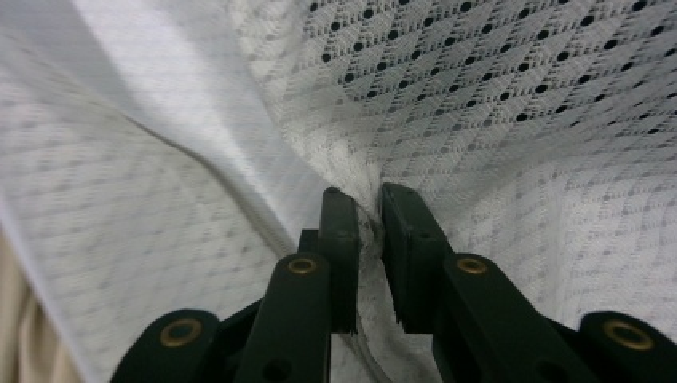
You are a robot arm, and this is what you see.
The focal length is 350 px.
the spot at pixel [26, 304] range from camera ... 7.4 inches
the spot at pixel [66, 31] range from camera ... 4.8 inches
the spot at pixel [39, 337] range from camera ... 7.3 inches
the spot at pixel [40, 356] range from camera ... 7.2 inches
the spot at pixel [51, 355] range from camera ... 7.2 inches
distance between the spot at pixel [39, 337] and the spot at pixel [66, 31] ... 6.4 inches
